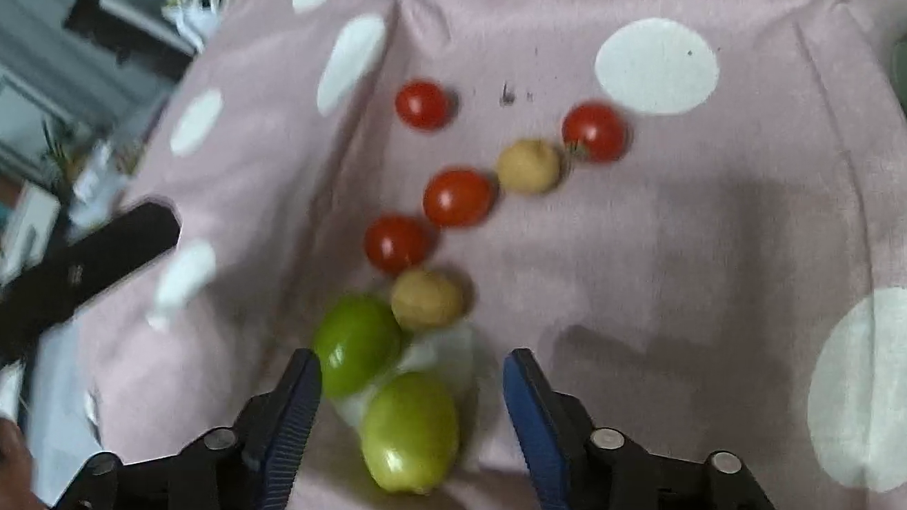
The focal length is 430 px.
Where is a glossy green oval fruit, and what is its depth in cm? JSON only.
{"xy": [358, 340], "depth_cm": 15.7}
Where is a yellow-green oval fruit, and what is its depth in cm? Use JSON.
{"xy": [412, 424], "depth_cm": 12.9}
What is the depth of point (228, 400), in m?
0.20
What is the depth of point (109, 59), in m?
1.36
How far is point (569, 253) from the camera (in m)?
0.16
